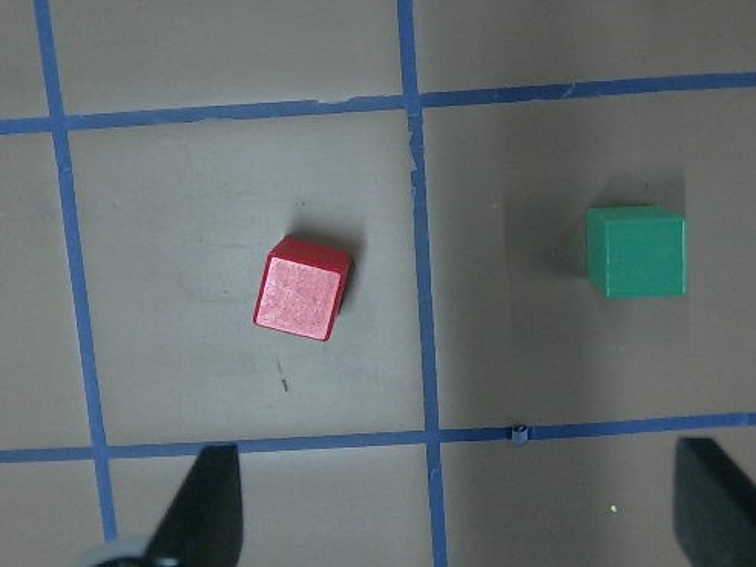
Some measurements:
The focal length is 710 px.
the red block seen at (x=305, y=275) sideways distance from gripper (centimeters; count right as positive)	-7.1
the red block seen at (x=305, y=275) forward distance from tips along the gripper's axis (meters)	0.281
